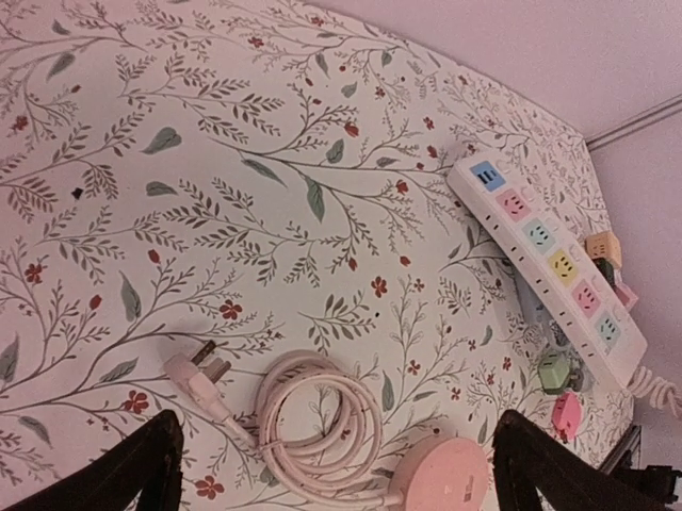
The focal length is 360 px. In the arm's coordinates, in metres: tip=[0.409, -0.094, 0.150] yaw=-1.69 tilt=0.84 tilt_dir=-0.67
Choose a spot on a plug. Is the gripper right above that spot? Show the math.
Plug: pixel (195, 382)
Going straight down, the gripper lands at: (221, 380)
Gap right in the picture ≈ -0.020 m
Gap up in the picture ≈ 0.001 m
Picture right, in the arm's axes = (cos(yaw), sin(yaw)) = (cos(-1.69), sin(-1.69)) = (-0.119, -0.993)
Picture up, in the arm's axes = (-sin(yaw), cos(yaw)) = (0.993, -0.119)
Move = gap right × picture right + gap up × picture up = -0.020 × (-0.119, -0.993) + 0.001 × (0.993, -0.119) = (0.003, 0.020) m
Target = tip + move = (0.409, -0.094) + (0.003, 0.020) = (0.412, -0.074) m
Distance to move = √(0.003² + 0.020²) = 0.02022 m
Lined up (within 0.02 m)? 0.02022 ≥ 0.02, so no
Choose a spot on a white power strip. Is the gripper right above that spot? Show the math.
White power strip: pixel (526, 229)
Going straight down, the gripper lands at: (221, 380)
Gap right in the picture ≈ 0.281 m
Gap up in the picture ≈ 0.135 m
Picture right, in the arm's axes = (cos(yaw), sin(yaw)) = (cos(-1.69), sin(-1.69)) = (-0.119, -0.993)
Picture up, in the arm's axes = (-sin(yaw), cos(yaw)) = (0.993, -0.119)
Move = gap right × picture right + gap up × picture up = 0.281 × (-0.119, -0.993) + 0.135 × (0.993, -0.119) = (0.101, -0.295) m
Target = tip + move = (0.409, -0.094) + (0.101, -0.295) = (0.510, -0.389) m
Distance to move = √(0.101² + (-0.295)²) = 0.312 m
Lined up (within 0.02 m)? 0.312 ≥ 0.02, so no
